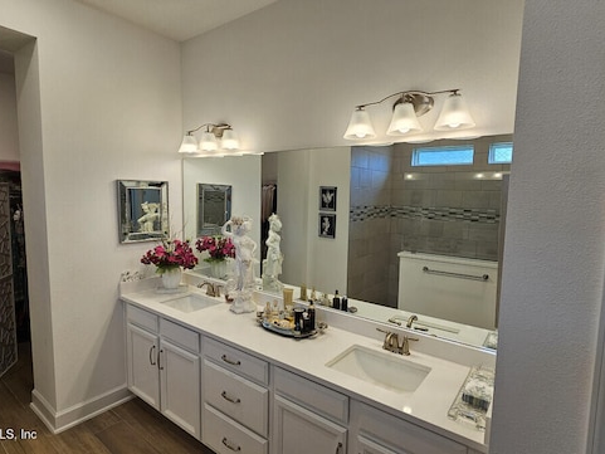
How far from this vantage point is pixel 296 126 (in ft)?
7.32

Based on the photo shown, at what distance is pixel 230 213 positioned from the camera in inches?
107

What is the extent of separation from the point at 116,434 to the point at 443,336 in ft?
7.45

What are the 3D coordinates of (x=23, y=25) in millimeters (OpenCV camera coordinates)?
(-1662, -1207, 2140)

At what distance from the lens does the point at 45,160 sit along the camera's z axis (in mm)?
2273

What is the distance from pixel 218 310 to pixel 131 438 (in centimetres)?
103

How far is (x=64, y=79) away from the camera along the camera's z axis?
91.3 inches

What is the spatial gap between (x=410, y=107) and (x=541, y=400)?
134 cm

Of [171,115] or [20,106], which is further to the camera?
[171,115]

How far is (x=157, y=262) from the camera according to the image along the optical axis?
2648 mm

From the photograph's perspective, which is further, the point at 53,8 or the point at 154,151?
the point at 154,151

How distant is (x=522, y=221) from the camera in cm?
67

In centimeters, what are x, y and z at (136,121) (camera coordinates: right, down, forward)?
(-126, -81, 268)

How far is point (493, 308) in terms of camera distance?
1.52 m

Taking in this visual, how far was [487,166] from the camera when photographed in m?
1.52

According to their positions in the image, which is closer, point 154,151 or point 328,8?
point 328,8

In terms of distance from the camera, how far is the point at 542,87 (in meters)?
0.63

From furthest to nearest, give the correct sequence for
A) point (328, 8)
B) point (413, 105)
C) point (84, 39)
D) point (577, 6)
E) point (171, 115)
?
point (171, 115) → point (84, 39) → point (328, 8) → point (413, 105) → point (577, 6)

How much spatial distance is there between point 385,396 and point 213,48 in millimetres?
2673

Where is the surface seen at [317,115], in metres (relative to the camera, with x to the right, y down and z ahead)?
(0.10, -0.70, 2.11)

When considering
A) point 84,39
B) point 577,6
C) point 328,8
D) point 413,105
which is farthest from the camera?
point 84,39

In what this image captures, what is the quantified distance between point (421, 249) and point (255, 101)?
5.13ft

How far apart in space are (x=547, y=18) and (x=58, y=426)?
10.8 feet
